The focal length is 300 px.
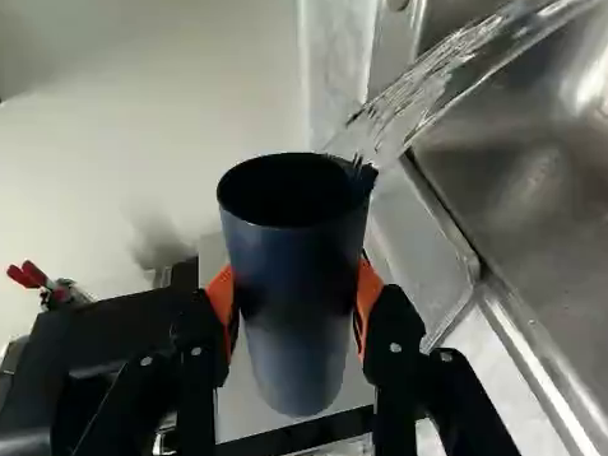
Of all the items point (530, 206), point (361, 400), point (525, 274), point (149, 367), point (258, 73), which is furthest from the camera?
point (258, 73)

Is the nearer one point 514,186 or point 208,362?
point 208,362

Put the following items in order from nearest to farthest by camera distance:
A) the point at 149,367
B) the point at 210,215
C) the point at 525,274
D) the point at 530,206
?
the point at 149,367, the point at 525,274, the point at 530,206, the point at 210,215

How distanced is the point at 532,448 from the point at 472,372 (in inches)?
9.53

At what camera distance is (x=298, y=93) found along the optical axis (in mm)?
487

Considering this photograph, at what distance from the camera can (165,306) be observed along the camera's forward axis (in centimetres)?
52.6

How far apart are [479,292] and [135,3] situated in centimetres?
50.5

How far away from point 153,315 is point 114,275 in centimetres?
29.5

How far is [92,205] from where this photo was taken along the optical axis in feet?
1.846

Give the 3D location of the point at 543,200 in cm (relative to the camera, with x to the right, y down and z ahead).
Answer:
(23.2, -2.7, 30.0)

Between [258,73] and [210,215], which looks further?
[210,215]

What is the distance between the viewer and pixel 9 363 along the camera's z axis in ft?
1.556

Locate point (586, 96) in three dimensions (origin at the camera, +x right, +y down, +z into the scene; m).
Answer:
(0.310, -0.145, 0.334)

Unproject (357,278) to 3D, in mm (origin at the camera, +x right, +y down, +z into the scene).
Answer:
(26, 24, 150)

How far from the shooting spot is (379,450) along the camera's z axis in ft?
0.301

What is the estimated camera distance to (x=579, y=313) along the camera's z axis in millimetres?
238

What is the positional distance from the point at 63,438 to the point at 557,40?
79.8 cm

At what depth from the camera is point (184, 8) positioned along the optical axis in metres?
0.372

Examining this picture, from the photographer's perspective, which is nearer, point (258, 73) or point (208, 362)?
point (208, 362)

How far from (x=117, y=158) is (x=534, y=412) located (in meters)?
0.625

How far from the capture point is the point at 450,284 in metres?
0.330

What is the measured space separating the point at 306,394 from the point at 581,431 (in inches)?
7.94

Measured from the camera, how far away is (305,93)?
471 millimetres
